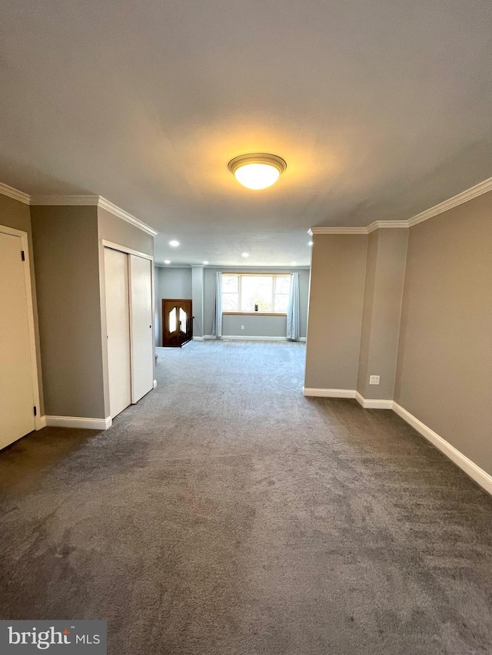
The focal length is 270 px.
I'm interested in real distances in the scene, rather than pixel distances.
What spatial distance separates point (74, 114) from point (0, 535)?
2.47 meters

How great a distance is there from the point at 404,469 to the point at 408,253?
2.46 metres

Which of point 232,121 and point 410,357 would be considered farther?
point 410,357

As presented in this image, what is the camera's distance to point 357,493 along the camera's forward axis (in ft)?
6.63

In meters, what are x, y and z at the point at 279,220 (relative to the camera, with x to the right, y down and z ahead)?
(0.43, -1.36, 3.38)

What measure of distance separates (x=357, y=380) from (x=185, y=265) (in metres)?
6.26

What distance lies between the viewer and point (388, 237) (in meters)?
3.35

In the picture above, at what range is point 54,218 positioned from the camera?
2678mm

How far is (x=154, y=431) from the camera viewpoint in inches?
114

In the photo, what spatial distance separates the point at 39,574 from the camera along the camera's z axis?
1.38 meters

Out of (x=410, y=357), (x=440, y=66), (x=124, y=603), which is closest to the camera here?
(x=440, y=66)

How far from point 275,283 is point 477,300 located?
6545mm

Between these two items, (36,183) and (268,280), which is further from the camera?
(268,280)

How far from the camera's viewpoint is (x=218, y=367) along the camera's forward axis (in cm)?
542

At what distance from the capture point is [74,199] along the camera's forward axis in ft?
8.55

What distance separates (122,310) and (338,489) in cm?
291

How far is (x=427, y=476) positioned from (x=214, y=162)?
3.00 m

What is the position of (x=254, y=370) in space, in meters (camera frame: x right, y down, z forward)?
(0.17, 0.84, 5.22)

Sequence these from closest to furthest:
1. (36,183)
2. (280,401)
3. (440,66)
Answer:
(440,66) → (36,183) → (280,401)

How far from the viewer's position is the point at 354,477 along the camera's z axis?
7.25 feet

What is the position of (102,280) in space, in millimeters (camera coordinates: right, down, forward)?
(-1499, -490, 2781)

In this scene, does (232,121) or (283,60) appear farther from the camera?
(232,121)

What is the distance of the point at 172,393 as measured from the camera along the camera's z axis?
158 inches
